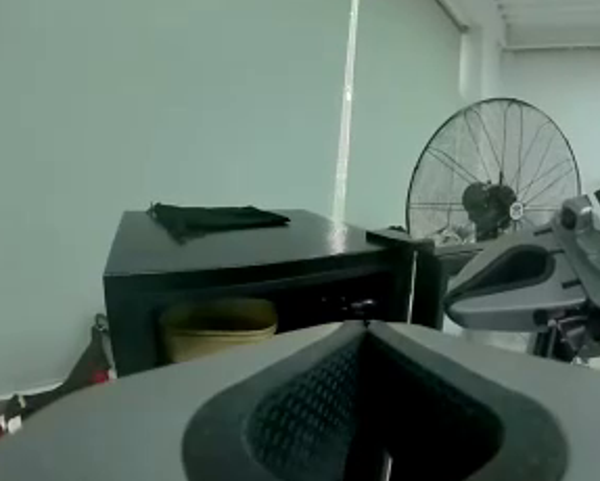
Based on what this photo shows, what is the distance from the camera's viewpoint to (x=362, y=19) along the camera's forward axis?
4.633ft

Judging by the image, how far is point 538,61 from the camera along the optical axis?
2.691 meters

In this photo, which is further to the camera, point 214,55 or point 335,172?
point 335,172

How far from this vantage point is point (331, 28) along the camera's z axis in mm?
1287

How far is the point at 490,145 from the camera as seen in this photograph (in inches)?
39.59

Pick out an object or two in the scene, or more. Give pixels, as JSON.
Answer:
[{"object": "low tan tub", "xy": [214, 331]}, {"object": "large drawn window blind", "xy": [107, 88]}]

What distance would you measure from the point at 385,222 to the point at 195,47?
1453 millimetres

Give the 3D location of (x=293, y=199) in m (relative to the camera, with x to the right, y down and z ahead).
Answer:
(-0.030, -0.176, 1.386)

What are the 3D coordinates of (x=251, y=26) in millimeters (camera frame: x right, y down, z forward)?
(-213, -793, 1023)

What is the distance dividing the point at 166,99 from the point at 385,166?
132.1 centimetres

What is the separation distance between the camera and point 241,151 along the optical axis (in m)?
1.149

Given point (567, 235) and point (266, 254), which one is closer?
point (567, 235)

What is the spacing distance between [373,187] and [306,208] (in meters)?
0.536

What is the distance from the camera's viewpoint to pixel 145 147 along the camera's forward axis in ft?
2.984

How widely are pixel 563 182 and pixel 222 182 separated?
1262 mm

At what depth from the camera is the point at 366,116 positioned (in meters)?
1.604

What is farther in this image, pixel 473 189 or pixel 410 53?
pixel 410 53

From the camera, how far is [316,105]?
52.95 inches
